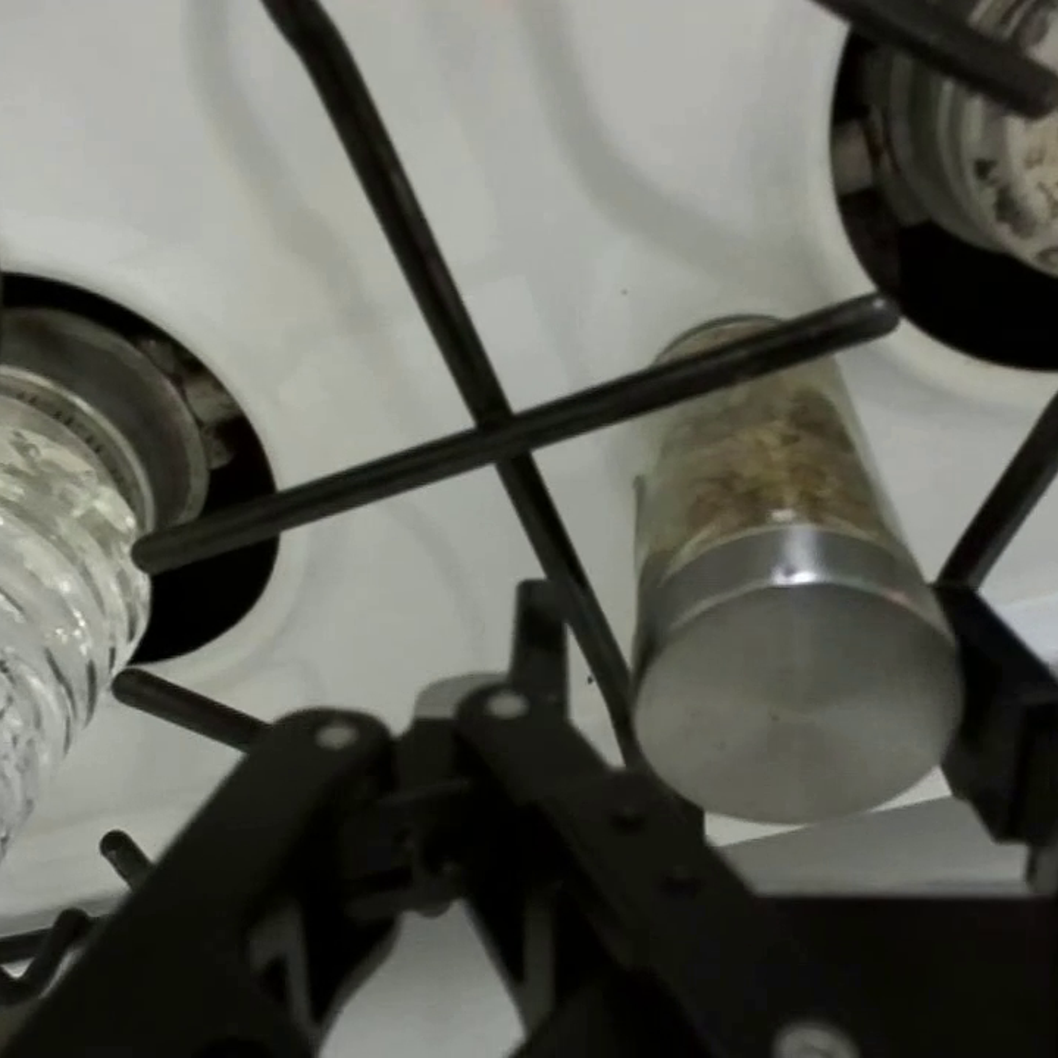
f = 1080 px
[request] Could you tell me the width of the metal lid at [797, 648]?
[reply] 41 millimetres
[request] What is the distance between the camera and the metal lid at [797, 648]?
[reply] 139 millimetres
